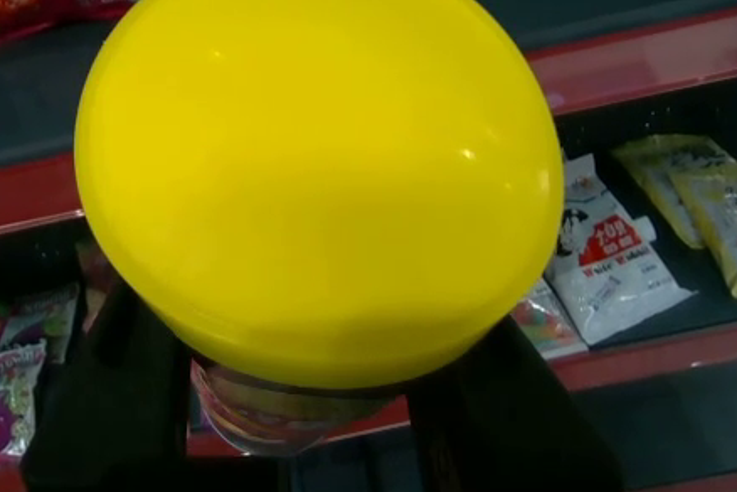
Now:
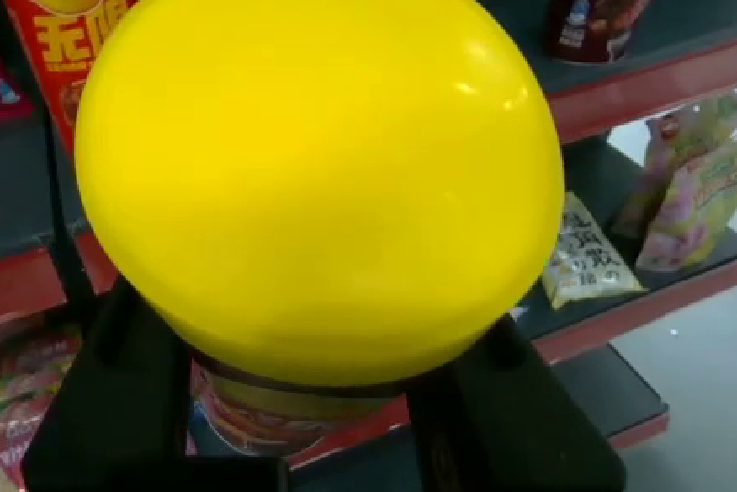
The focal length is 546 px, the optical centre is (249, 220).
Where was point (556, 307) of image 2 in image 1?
[736, 295]
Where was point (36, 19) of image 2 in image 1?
out of view
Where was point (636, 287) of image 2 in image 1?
out of view
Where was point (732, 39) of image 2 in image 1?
out of view
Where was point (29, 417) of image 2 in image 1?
hidden
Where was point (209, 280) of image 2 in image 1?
moved
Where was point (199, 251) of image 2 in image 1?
moved
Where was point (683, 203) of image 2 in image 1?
out of view
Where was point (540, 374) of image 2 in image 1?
on the gripper
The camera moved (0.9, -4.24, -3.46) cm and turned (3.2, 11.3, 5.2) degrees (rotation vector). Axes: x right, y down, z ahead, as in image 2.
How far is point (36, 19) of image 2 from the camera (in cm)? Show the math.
Match in image 1: out of view, so can't triangulate
Depth by eye ≈ 25.7 cm
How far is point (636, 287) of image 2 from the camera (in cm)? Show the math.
Match in image 1: out of view, so can't triangulate
Depth by eye ≈ 74.1 cm
